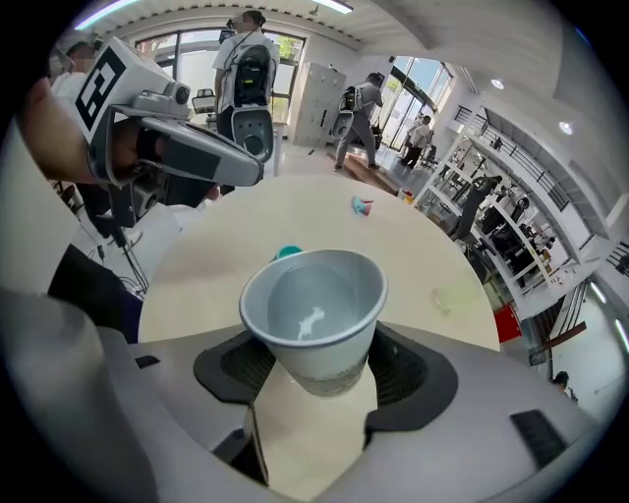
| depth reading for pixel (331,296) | 96 mm. |
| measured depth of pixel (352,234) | 374 mm. |
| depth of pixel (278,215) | 352 mm. |
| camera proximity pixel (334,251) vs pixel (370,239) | Pixel (334,251). |
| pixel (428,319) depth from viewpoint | 270 mm. |
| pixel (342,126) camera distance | 1933 mm. |
